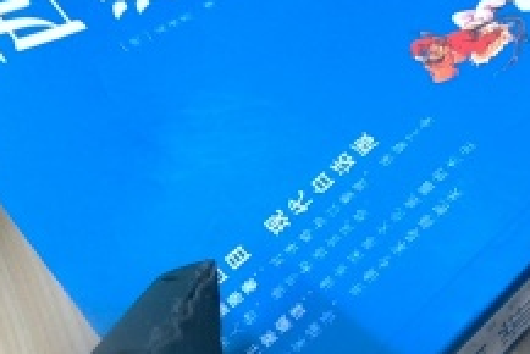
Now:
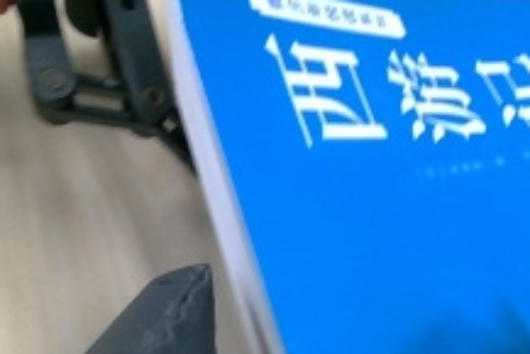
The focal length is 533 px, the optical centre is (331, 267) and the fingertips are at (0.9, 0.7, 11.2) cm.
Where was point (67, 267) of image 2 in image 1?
[4, 271]
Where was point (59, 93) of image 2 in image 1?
out of view
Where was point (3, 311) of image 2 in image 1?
out of view
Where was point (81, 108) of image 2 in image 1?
out of view
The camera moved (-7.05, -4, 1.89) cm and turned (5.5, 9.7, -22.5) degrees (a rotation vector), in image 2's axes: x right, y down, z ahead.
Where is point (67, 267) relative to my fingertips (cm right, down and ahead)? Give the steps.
In image 1: (4, 271)
Lens distortion: small
Corrected for the turn = (4, 271) rotated by (-5.5, -9.7, 22.5) degrees = (-114, 165)
Disparity in x = -114 - 67 = -181 px
Pixels from centre = -114 - 331 = -445 px
Depth = (focal length × move right - pixels from centre × move ahead) / disparity = (533 × (-7.05) - (-445) × 1.89) / (-181) = (-3757.65 - (-841.05)) / (-181) = -2916.6 / (-181) = 16.1 cm
Right of the camera = (x - centre x) × depth / focal length = (67 - 331) × 16.1 / 533 = -8.0 cm
Down from the camera = (y - centre y) × depth / focal length = (267 - 267) × 16.1 / 533 = 0.0 cm
Offset = (right, down, depth) - fingertips = (-8.0, 0.0, 16.1) - (0.9, 0.7, 11.2) = (-8.9, -0.7, 4.9) cm
Between the fingers? no
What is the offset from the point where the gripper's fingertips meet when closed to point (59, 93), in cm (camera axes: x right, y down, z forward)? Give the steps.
In image 1: out of view, so can't triangulate
Depth ≈ 12.1 cm
Right of the camera = (x - centre x) × depth / focal length = (59 - 331) × 12.1 / 533 = -6.2 cm
Down from the camera = (y - centre y) × depth / focal length = (93 - 267) × 12.1 / 533 = -4.0 cm
Offset = (right, down, depth) - fingertips = (-6.2, -4.0, 12.1) - (0.9, 0.7, 11.2) = (-7.1, -4.7, 0.9) cm
Between the fingers? no
